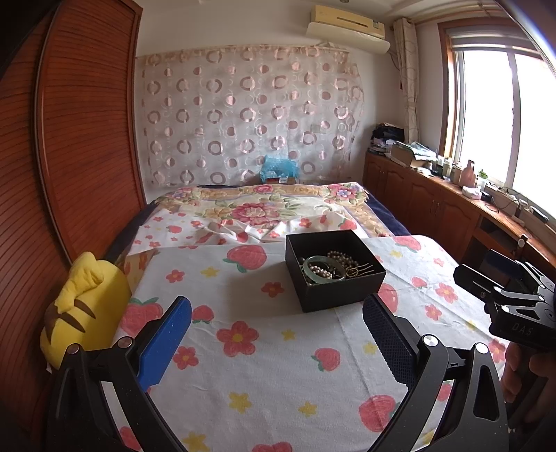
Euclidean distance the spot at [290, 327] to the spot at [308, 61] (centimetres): 225.1
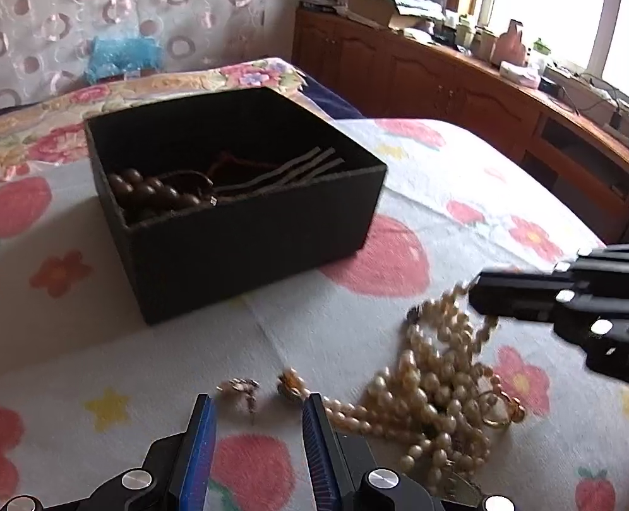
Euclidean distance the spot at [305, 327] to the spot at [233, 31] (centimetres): 211.1
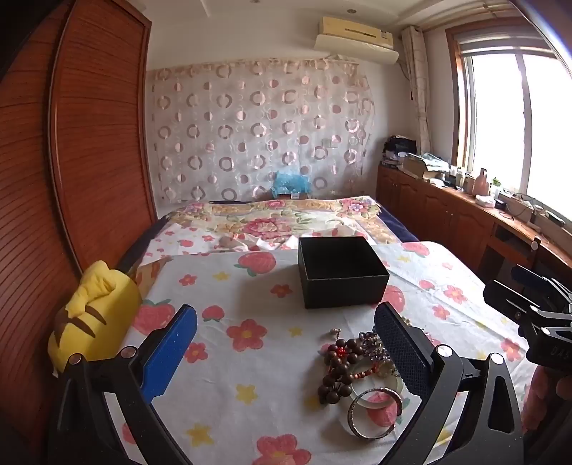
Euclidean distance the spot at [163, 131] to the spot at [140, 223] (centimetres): 127.4
